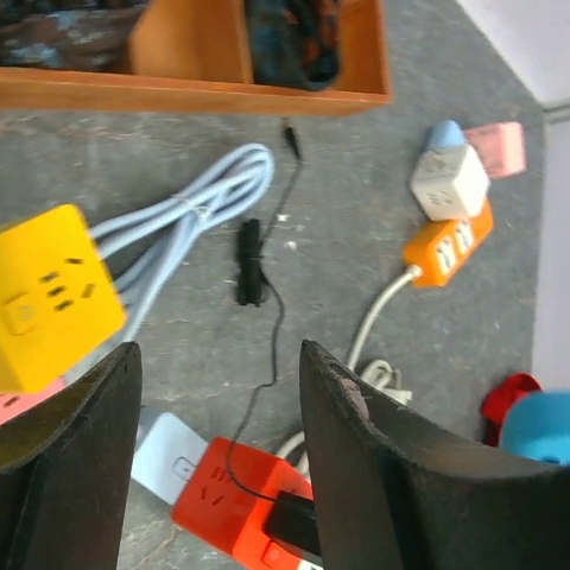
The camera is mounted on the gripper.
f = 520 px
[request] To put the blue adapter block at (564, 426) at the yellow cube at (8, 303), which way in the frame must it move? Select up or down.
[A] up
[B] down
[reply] A
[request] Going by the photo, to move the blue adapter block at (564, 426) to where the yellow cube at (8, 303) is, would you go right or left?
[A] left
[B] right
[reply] A
